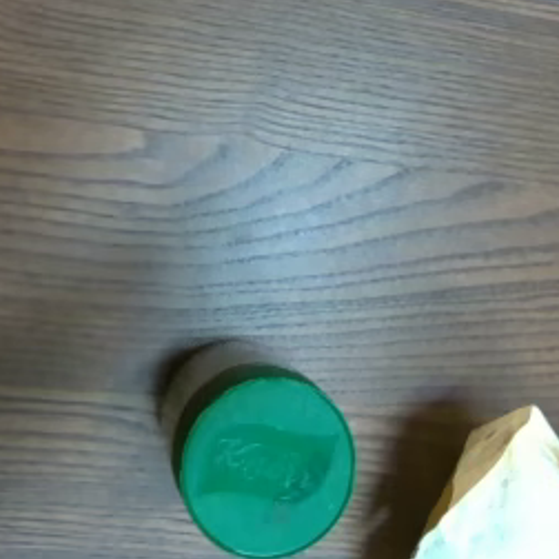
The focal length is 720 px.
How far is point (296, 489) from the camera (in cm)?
26.0
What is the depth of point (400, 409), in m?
0.358
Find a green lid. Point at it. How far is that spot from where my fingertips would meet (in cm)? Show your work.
Where the fingertips would meet: pixel (251, 434), depth: about 9.5 cm
Green lid: pixel (267, 444), depth: about 25.9 cm
Forward = object depth - fingertip depth = 25.9 - 9.5 = 16.4 cm
Right of the fingertips: about 0.4 cm
Down from the fingertips: about 6.2 cm
Straight-line distance = sqrt(forward^2 + right^2 + down^2) = sqrt(16.4^2 + 0.4^2 + 6.2^2) = 17.5 cm
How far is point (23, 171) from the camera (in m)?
0.331
